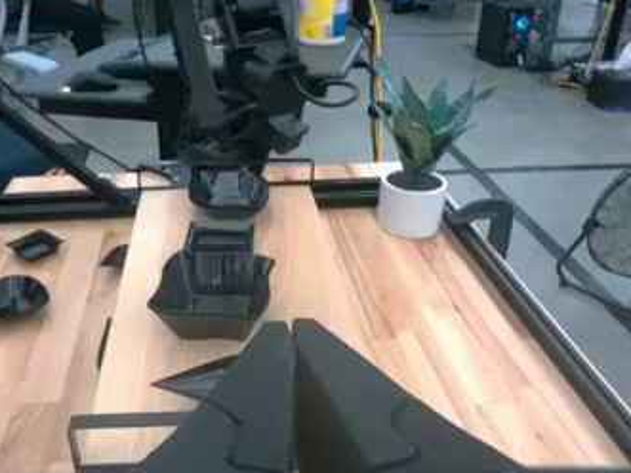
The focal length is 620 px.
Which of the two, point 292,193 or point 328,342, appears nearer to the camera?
point 328,342

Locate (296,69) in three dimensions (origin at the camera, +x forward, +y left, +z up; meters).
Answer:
(0.720, 0.025, 0.193)

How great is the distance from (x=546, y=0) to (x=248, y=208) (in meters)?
5.091

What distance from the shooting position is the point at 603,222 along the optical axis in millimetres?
2261

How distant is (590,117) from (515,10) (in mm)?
1283

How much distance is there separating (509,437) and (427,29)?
5868 millimetres

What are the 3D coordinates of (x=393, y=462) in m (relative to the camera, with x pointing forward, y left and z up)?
(0.062, -0.007, -0.022)

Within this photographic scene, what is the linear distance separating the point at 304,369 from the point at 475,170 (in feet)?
11.159

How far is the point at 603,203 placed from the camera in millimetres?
2237

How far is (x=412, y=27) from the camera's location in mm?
6007

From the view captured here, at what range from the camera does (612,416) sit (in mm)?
618

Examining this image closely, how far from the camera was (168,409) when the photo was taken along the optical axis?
39.8 centimetres

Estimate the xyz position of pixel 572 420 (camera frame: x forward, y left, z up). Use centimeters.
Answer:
(63.1, -24.6, -17.8)

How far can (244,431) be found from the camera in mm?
65

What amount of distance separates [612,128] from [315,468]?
170.89 inches

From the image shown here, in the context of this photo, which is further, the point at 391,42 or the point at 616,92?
the point at 391,42

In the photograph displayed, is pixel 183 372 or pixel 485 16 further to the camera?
pixel 485 16

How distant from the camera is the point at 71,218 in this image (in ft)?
3.060

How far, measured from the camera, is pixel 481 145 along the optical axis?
12.062ft

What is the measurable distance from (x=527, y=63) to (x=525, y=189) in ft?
7.788

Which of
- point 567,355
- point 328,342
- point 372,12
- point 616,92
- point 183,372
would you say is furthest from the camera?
point 616,92

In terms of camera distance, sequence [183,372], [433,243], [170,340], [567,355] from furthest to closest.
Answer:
[433,243] > [567,355] > [170,340] > [183,372]

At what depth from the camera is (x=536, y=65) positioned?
512.4cm
